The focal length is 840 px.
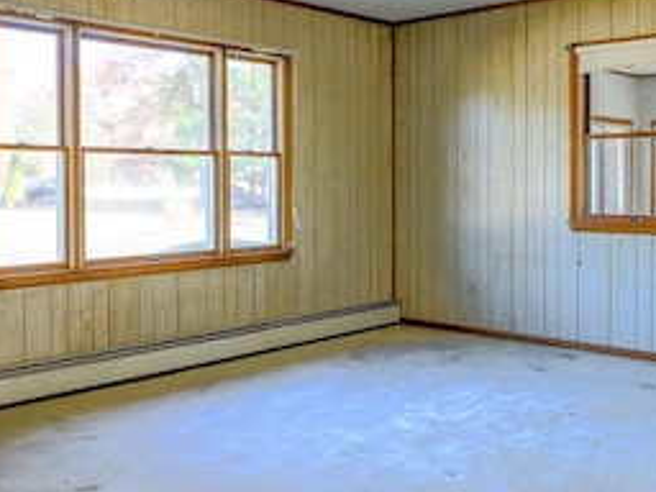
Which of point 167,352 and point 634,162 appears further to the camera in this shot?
point 634,162

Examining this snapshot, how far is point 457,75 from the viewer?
20.6 ft

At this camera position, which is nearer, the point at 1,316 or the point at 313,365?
the point at 1,316

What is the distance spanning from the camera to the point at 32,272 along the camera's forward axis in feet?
15.0

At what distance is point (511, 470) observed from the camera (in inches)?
136

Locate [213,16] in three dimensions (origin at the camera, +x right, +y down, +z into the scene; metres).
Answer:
(-0.74, -1.49, 5.37)

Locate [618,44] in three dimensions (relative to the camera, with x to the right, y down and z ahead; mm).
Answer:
(1895, -1317, 5383)

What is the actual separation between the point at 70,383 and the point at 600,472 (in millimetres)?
2856

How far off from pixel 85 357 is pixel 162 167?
1.23 metres

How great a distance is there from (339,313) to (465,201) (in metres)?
1.27

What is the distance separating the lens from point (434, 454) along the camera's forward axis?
3646mm

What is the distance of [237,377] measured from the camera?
5.06 m

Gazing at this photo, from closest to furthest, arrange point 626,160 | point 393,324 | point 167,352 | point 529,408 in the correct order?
point 529,408 < point 167,352 < point 393,324 < point 626,160

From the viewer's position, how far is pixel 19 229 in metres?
4.58

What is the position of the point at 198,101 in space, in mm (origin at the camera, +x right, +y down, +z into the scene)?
(-833, -939, 5383)

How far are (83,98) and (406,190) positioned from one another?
282 cm

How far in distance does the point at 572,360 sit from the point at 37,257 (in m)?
3.33

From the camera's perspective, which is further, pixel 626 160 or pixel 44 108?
pixel 626 160

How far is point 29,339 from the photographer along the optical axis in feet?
15.0

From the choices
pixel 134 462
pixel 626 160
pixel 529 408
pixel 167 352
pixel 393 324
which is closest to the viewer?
pixel 134 462

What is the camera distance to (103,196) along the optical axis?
4922 millimetres

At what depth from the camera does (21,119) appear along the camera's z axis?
453 centimetres

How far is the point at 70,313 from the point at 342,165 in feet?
7.94
